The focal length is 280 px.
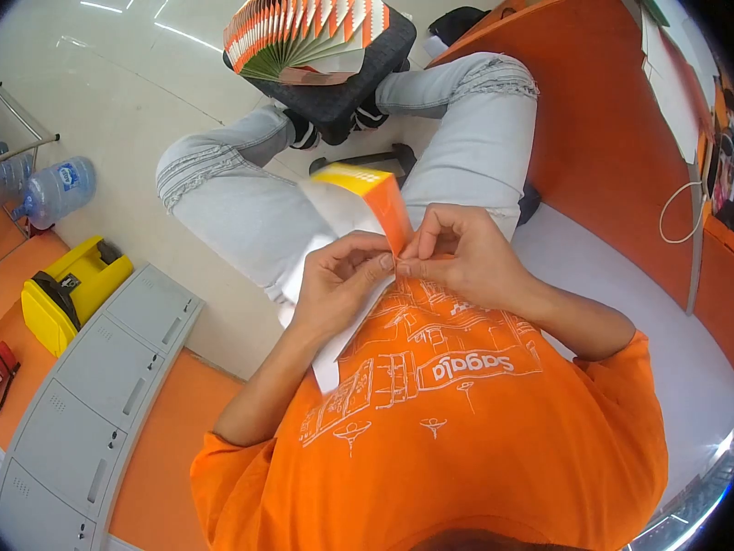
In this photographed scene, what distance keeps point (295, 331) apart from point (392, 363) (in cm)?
10.4

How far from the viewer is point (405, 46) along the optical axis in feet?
1.269

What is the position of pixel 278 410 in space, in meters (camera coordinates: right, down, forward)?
(-0.102, 0.159, 0.292)

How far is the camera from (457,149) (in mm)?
390

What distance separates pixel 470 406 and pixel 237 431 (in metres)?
0.274

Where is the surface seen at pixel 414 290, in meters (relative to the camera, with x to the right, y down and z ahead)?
(0.057, 0.018, 0.331)

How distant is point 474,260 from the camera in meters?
0.224

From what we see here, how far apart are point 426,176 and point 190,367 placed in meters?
1.620

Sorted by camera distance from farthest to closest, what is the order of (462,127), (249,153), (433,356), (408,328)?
(249,153), (462,127), (408,328), (433,356)

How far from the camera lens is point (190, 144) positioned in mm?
327

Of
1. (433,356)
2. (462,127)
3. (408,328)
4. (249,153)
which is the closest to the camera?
(433,356)

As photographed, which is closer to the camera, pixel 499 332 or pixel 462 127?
pixel 499 332

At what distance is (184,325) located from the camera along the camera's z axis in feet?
3.346

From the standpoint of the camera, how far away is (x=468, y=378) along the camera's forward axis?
8.16 inches

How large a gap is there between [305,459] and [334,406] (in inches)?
2.17

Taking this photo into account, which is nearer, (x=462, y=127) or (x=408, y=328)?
(x=408, y=328)

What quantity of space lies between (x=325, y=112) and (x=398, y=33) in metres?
0.212

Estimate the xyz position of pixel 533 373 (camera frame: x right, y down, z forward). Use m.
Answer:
(0.141, 0.081, 0.197)

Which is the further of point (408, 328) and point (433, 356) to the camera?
point (408, 328)

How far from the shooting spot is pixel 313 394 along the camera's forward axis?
288 millimetres

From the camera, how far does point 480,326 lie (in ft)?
0.847

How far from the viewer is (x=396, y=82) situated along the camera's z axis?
1.761ft

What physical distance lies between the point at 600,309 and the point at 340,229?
334mm
